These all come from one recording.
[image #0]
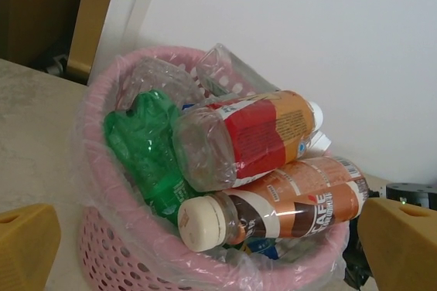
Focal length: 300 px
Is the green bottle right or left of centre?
left

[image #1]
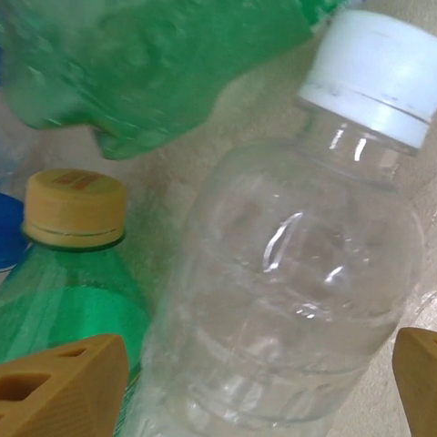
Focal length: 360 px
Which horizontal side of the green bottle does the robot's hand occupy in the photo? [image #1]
right

